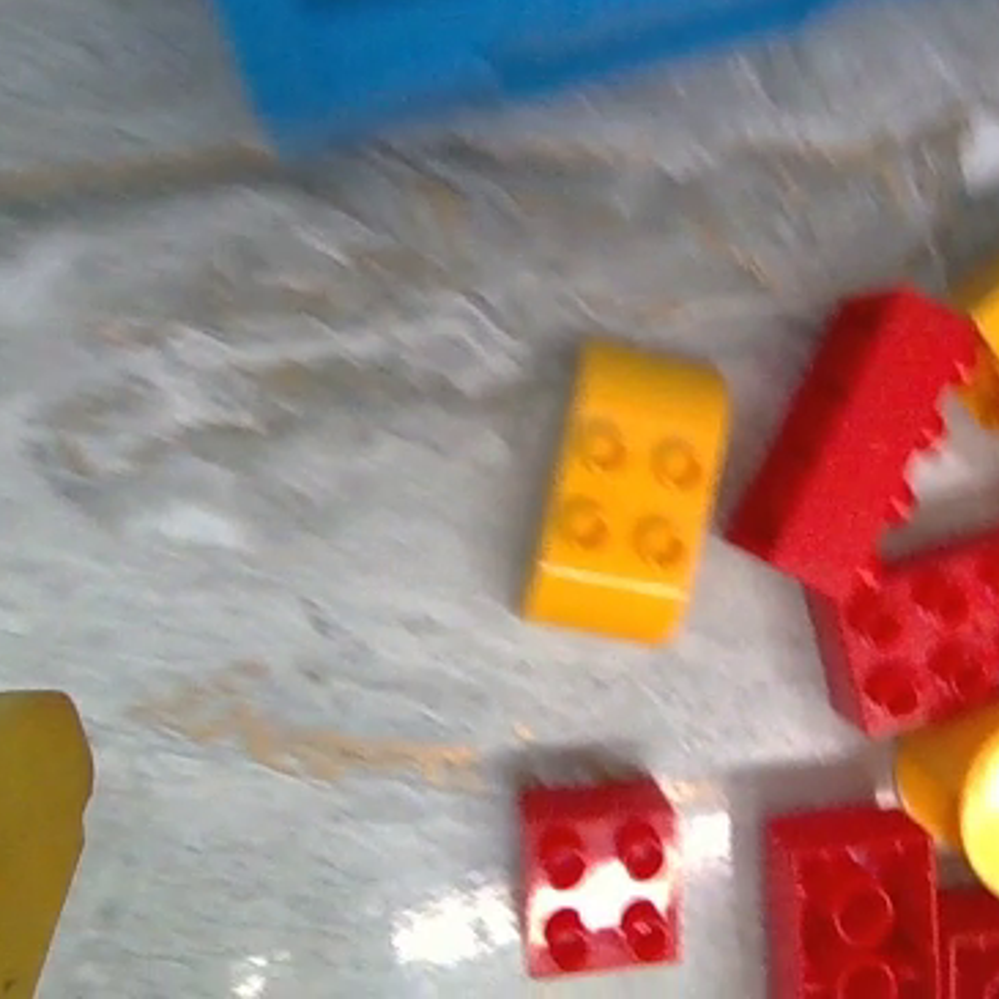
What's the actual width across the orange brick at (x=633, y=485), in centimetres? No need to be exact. 3
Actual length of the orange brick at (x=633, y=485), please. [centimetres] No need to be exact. 6
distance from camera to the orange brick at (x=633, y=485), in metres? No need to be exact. 0.22
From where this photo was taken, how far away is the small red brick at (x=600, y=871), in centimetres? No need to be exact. 22
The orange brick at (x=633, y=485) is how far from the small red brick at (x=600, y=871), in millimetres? 80
